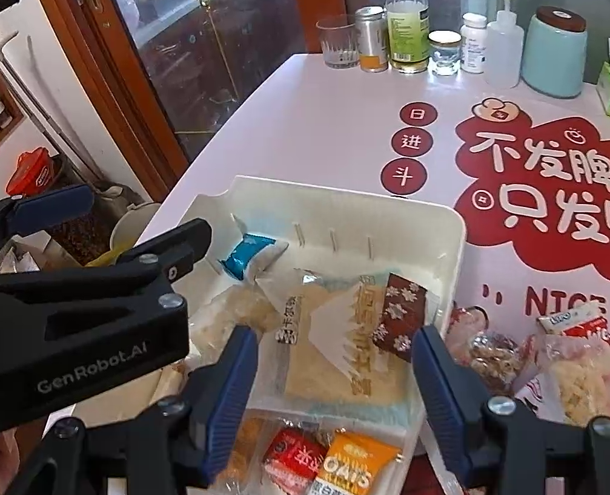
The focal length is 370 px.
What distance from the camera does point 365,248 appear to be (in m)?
0.352

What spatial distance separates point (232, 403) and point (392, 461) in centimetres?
18.4

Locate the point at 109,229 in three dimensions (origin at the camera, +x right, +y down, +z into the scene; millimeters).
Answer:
(-783, -66, 1333)

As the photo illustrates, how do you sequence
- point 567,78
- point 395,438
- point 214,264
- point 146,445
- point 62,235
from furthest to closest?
point 62,235 > point 567,78 > point 214,264 > point 395,438 > point 146,445

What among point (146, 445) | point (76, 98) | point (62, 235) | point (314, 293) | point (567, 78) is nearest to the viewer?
point (146, 445)

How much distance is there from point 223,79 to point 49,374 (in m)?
0.950

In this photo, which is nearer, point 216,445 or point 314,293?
point 216,445

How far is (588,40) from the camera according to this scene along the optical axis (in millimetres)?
440

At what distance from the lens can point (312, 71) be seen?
2.058ft

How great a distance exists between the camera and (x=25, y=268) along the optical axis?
1.034 metres

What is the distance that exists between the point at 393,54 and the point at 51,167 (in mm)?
1118

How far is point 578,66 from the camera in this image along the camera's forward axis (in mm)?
407

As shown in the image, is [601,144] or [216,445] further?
[601,144]

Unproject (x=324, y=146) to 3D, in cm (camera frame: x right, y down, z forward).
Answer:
(2.5, -13.5, 48.6)

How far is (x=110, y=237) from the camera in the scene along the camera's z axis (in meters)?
1.338

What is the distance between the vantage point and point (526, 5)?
452mm

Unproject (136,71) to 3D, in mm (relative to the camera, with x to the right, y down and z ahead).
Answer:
(-509, -512, 929)

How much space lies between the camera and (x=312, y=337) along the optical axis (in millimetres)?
271

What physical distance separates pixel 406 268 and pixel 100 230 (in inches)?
51.16

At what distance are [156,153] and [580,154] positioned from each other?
1231 mm

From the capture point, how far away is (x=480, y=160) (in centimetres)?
41.4

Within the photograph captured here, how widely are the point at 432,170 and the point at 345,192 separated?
0.170 metres

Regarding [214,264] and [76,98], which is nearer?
[214,264]
